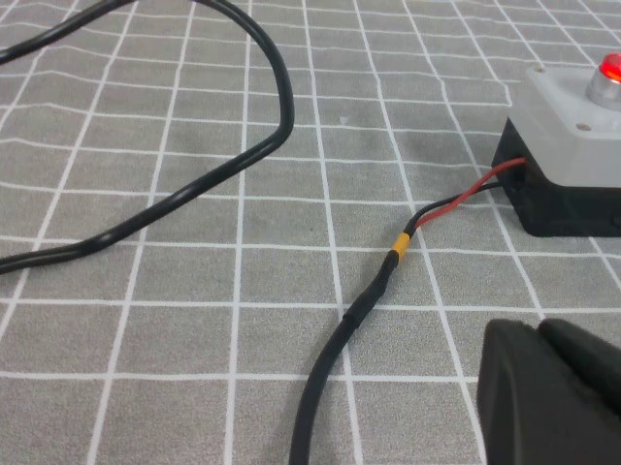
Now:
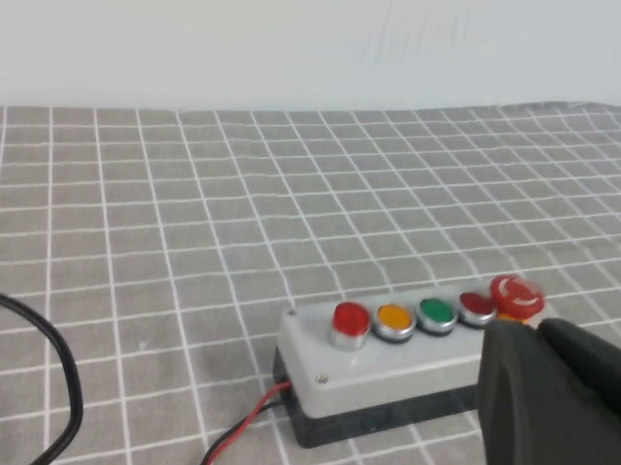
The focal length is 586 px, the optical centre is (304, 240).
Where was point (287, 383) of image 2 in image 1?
[520, 158]
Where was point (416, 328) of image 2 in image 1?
out of view
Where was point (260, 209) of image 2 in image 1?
[474, 30]
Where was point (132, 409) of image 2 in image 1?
[332, 169]
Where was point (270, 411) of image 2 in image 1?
[488, 194]
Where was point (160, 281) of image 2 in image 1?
[362, 73]
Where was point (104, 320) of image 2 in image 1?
[303, 96]
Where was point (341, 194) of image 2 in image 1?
[570, 28]
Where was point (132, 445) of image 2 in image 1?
[331, 198]
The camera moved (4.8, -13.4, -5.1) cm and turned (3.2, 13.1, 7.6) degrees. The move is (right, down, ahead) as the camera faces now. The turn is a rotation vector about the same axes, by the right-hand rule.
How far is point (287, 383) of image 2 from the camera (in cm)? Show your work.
Same point in image 1: (520, 158)
Lens distortion: small
Corrected for the turn = (520, 158) rotated by (-3.2, -13.1, -7.6) degrees = (367, 177)
Parallax in y = 177 - 383 = -206 px
Pixels from centre = 177 - 240 = -63 px
Depth = (focal length · move down - pixels from centre · move ahead) / parallax = (586 · (-13.4) - (-63) · (-5.1)) / (-206) = (-7852.4 - 321.3) / (-206) = -8173.7 / (-206) = 39.7 cm
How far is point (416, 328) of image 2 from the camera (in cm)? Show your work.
Same point in image 1: out of view, so can't triangulate
Estimated depth ≈ 40.1 cm
